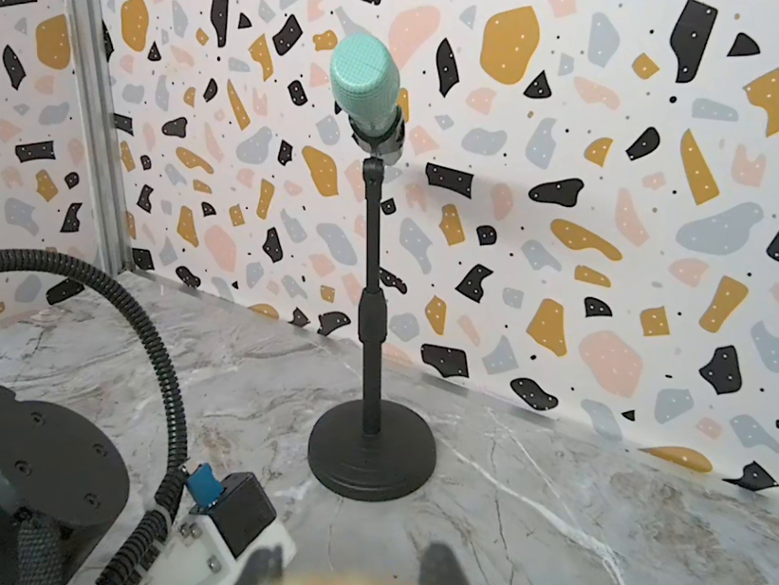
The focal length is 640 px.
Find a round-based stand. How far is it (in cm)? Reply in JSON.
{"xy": [375, 467], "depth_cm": 53.8}
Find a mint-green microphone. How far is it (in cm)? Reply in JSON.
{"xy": [361, 71], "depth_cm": 39.2}
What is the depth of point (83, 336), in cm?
76.6
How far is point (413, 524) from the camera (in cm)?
50.6
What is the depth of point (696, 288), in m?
0.551
